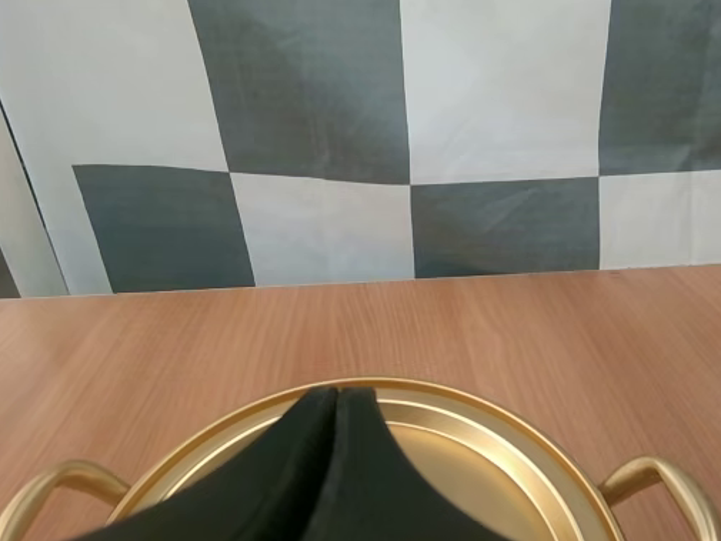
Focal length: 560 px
[request] I want the one farther from the camera, point (217, 401) or point (257, 152).
1: point (217, 401)
2: point (257, 152)
[reply] 2
[request] For the log: distance between point (163, 436) and point (658, 401)?
1: 15.9 cm
2: 29.0 cm
[reply] 2
[request] Camera-to-point (374, 361) range?
1: 37.0 cm
2: 23.3 cm
3: 14.7 cm
4: 58.8 cm
[reply] 1
[request] What is the distance between the camera and point (658, 401)?
1: 31.5 cm
2: 54.0 cm
[reply] 1
[request] Can you tell if point (163, 436) is more than 60 cm away from the camera?
1: Yes
2: No
[reply] 2
[request] How far away does point (691, 12) sit from the point where this was shot?
1: 18.1 cm
2: 39.5 cm
3: 3.8 cm
4: 8.3 cm
[reply] 2
[request] Give an estimate of the distance between point (217, 401) and point (397, 243).
1: 10.3 cm
2: 19.8 cm
[reply] 2
[request] Estimate how far from the lens point (397, 243) is.
1: 67.9 cm
2: 46.9 cm
[reply] 2
